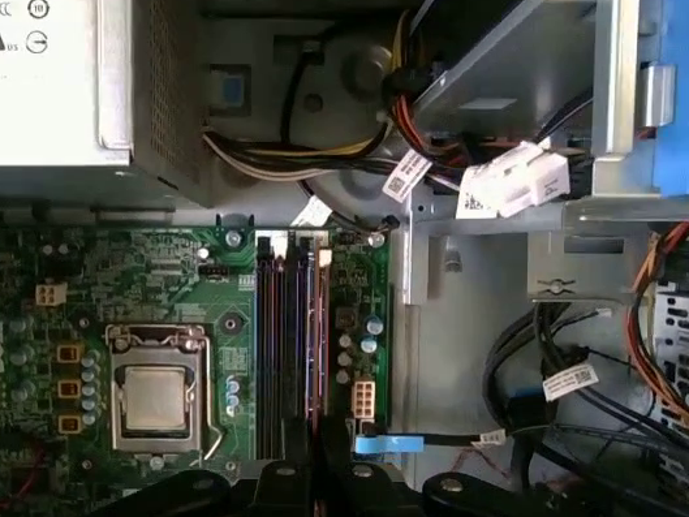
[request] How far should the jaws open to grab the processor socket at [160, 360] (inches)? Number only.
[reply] 1.9
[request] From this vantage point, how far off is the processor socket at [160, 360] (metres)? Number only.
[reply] 0.261
